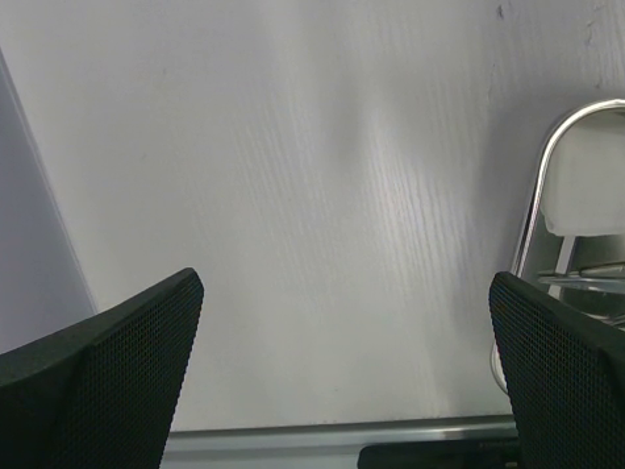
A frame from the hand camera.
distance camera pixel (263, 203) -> 30.8 centimetres
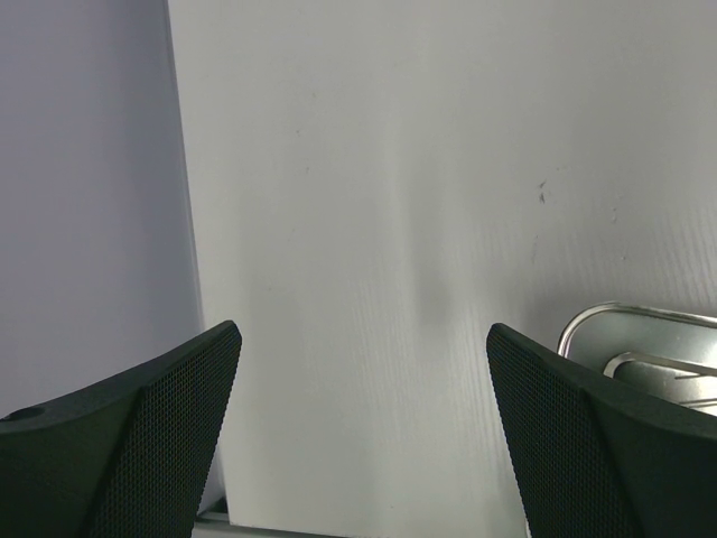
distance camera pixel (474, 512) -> 30.2 centimetres
